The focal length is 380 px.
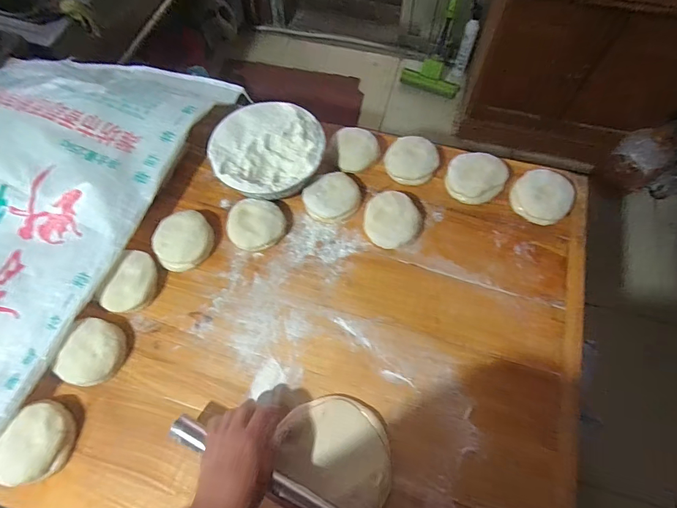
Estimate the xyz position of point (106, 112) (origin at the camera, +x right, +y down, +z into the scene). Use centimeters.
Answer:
(-41.7, -25.3, 68.6)

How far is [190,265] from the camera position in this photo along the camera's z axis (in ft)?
2.126

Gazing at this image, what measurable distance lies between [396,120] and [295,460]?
5.629 ft

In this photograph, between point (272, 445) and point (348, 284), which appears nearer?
point (272, 445)

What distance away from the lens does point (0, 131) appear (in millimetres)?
671

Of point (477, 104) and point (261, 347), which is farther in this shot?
point (477, 104)

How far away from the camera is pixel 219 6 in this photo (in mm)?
1985

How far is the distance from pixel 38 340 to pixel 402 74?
6.254ft

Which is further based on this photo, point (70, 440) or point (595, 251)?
point (595, 251)

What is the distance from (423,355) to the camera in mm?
574

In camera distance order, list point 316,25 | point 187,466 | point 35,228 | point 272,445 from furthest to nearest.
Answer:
point 316,25 → point 35,228 → point 187,466 → point 272,445

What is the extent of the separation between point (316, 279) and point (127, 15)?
1232 millimetres

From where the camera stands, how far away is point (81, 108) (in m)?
0.687

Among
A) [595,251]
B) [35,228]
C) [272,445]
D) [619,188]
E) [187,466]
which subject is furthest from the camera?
[595,251]

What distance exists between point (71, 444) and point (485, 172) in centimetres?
76.4

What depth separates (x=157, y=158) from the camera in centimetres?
67.8

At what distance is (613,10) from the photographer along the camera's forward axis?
1244mm

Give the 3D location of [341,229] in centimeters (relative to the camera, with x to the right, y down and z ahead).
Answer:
(0.5, -4.4, 67.3)

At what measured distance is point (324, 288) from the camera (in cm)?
63.0

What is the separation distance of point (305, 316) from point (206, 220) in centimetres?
24.8

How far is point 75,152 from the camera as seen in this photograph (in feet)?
2.137

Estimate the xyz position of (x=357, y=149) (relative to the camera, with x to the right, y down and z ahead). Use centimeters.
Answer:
(3.5, -19.0, 69.4)

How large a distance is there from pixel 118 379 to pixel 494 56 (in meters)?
1.646
